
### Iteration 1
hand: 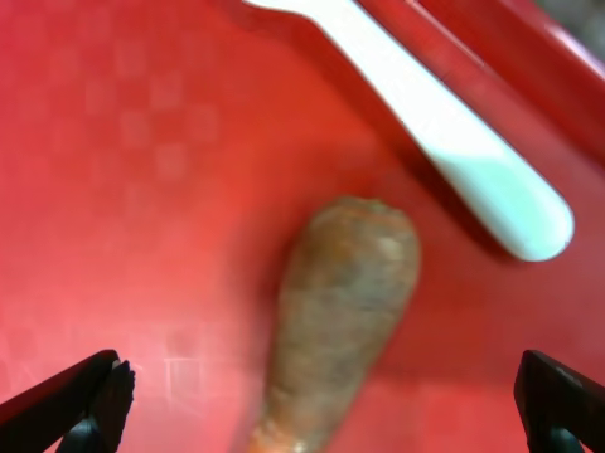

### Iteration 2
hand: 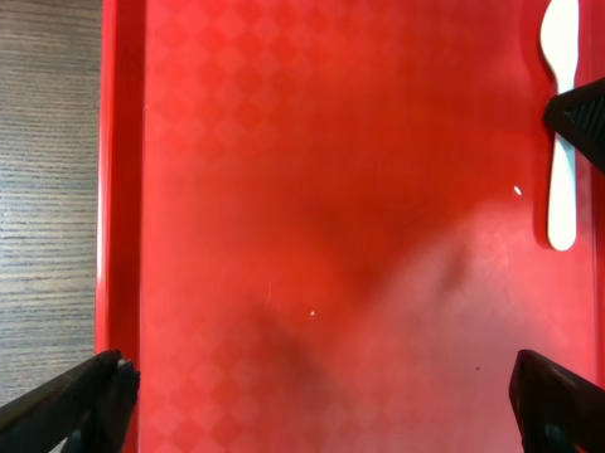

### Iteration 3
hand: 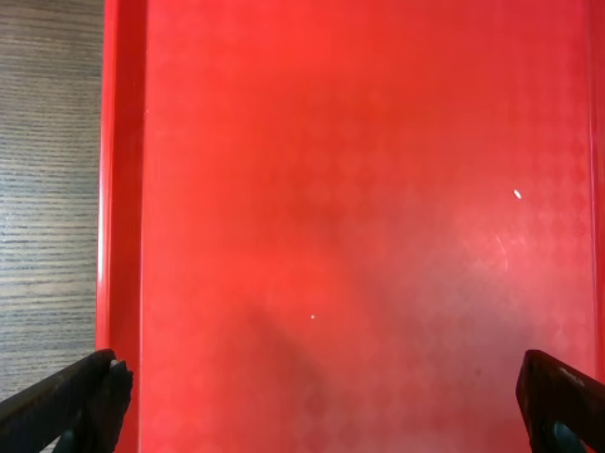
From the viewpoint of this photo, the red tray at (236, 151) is twenty centimetres away.
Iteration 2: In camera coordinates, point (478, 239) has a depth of twenty-three centimetres.
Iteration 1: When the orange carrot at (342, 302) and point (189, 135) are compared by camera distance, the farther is point (189, 135).
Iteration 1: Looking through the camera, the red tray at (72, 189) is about fifteen centimetres away.
